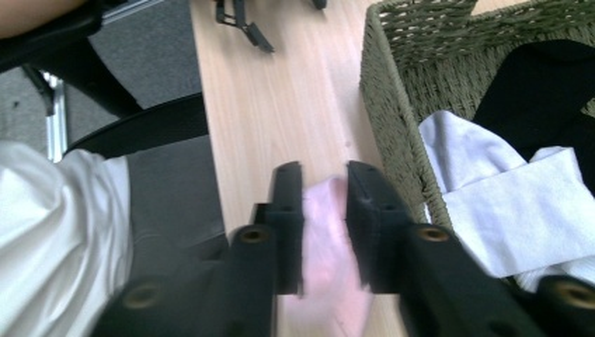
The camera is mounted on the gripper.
### Tell me the distance between the camera and the point at <573, 30>. Measure in cm.
30.6 centimeters

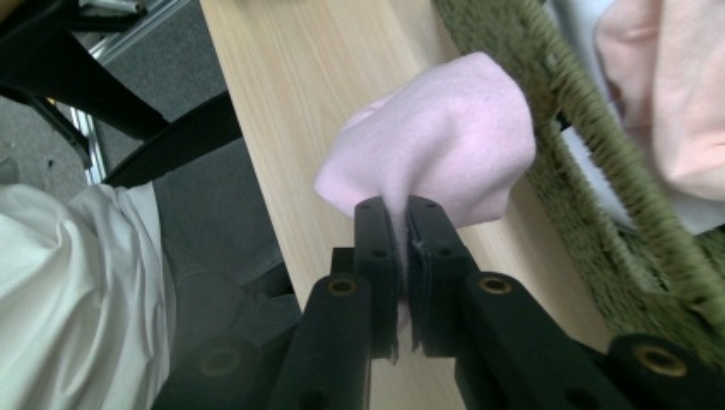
### Tell me the distance between the camera and the point at <106, 46>. Measure in cm.
137.4 centimeters

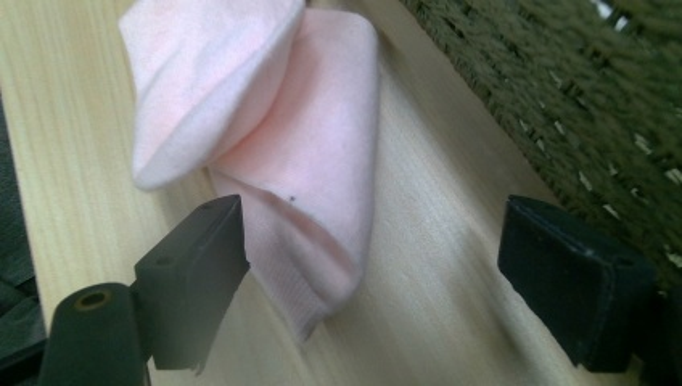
### Tell me the distance between the camera and the point at <147, 73>. Measure in cm.
13.4 centimeters

